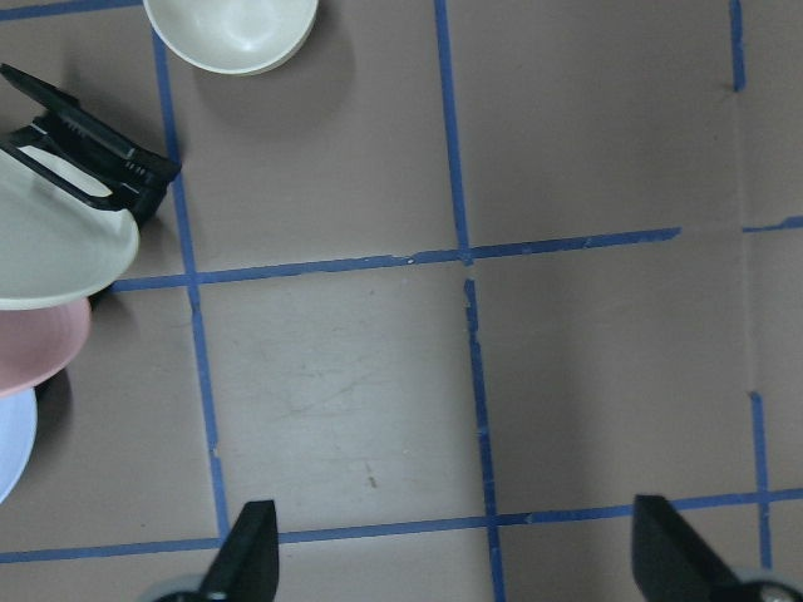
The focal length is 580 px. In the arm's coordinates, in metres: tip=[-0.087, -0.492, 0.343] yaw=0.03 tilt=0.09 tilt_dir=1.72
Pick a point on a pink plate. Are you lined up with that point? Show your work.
Pink plate: at (40, 339)
Where the gripper would land: (426, 357)
Gap right in the picture ≈ -0.296 m
Gap up in the picture ≈ 0.028 m
Picture right, in the arm's axes = (cos(yaw), sin(yaw)) = (cos(0.03), sin(0.03)) = (1.000, 0.030)
Picture up, in the arm's axes = (-sin(yaw), cos(yaw)) = (-0.030, 1.000)
Move = gap right * picture right + gap up * picture up = -0.296 * (1.000, 0.030) + 0.028 * (-0.030, 1.000) = (-0.297, 0.019) m
New position = tip + move = (-0.087, -0.492) + (-0.297, 0.019) = (-0.384, -0.473) m
Length of the move = sqrt((-0.297)^2 + 0.019^2) = 0.298 m
Lined up (within 0.02 m)? 0.298 >= 0.02, so no
